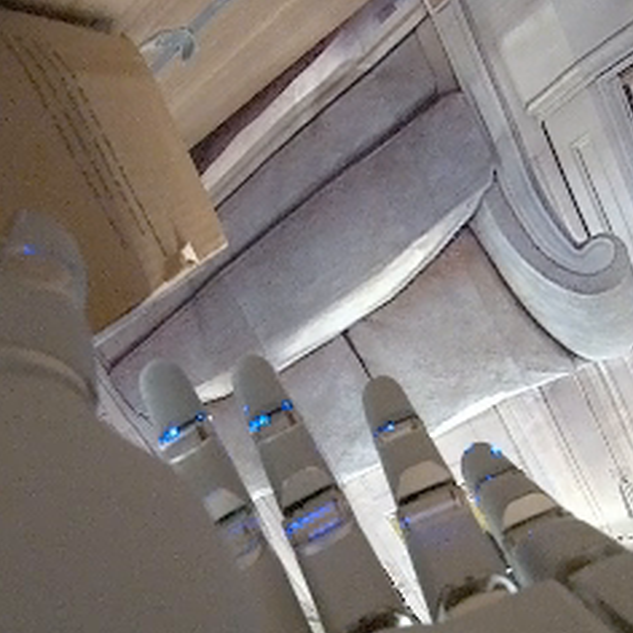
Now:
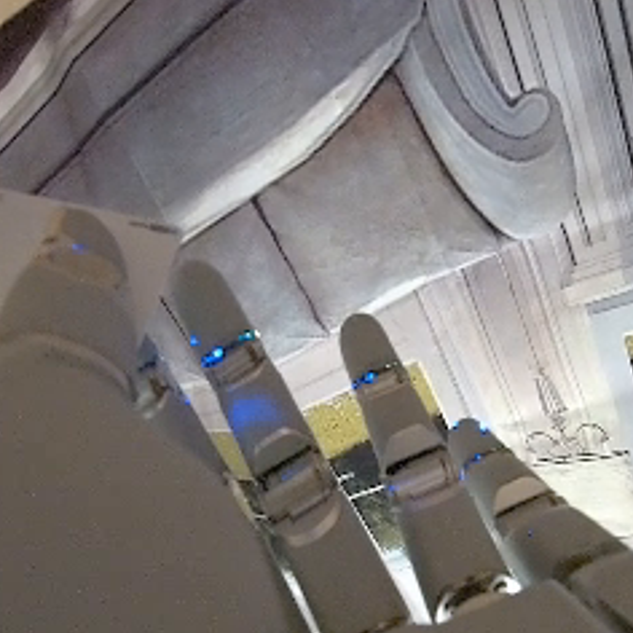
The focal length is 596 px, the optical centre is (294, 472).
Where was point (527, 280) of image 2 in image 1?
[603, 395]
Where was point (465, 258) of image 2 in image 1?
[541, 377]
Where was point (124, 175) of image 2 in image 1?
[231, 316]
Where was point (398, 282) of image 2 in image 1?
[478, 399]
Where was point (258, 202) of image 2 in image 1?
[348, 335]
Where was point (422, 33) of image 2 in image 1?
[494, 195]
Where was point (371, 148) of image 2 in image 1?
[450, 287]
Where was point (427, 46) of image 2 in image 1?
[499, 205]
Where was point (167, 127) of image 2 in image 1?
[269, 276]
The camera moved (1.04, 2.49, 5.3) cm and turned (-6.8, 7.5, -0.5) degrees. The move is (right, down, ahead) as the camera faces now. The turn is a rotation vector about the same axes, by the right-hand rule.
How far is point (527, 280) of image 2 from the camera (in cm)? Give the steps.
Same point in image 1: (603, 395)
Lens distortion: small, but non-square pixels can throw off triangulation
Depth ≈ 53.6 cm
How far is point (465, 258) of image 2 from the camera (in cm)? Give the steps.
Same point in image 1: (541, 377)
Lens distortion: small, but non-square pixels can throw off triangulation
Depth ≈ 54.4 cm
